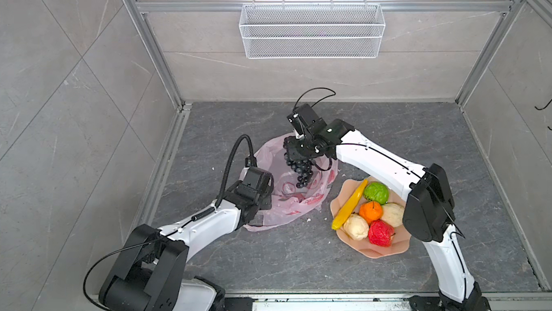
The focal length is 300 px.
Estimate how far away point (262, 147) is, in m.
0.942
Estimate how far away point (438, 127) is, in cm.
115.5
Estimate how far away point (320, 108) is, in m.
1.215
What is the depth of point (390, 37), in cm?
104.8
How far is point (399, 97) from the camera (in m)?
1.271
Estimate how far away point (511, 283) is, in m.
0.798
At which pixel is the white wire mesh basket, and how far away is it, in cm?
(283, 23), 93.8 cm
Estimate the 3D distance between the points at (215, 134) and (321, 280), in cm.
63.1
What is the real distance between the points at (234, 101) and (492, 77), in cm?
99.7
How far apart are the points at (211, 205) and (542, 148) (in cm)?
93.0
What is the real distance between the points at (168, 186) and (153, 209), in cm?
8.2
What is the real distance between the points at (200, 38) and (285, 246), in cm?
75.2
